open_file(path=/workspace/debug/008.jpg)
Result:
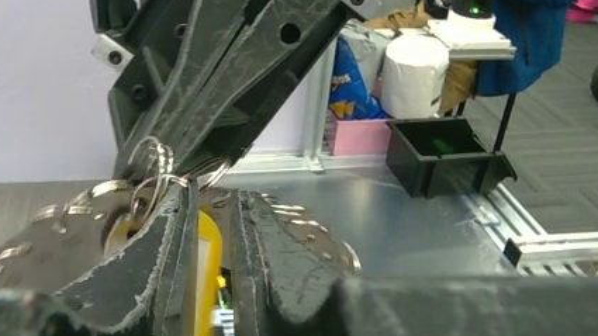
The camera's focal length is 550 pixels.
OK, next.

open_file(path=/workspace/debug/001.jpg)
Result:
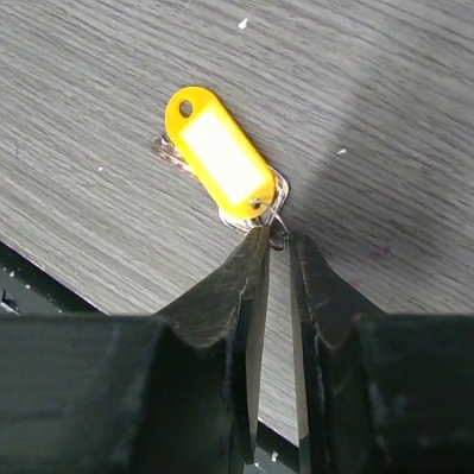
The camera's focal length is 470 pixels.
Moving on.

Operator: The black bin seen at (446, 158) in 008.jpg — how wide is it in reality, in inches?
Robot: 6.8
